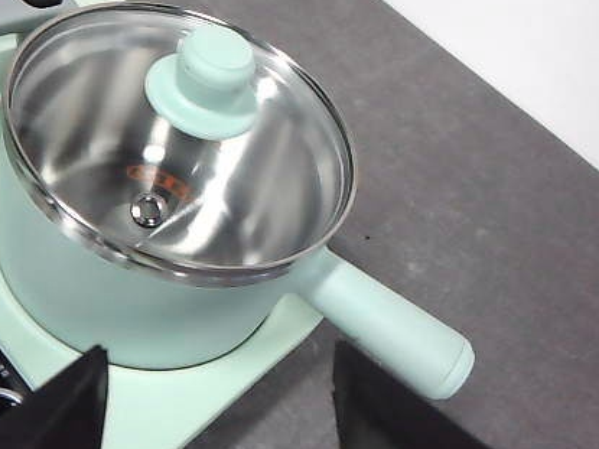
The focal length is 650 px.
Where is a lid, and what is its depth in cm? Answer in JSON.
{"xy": [186, 182], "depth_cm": 31.8}
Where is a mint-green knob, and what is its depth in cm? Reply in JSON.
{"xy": [199, 88], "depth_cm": 26.0}
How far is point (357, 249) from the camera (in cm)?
47.9
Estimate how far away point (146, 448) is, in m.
0.284
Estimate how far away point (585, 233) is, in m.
0.580
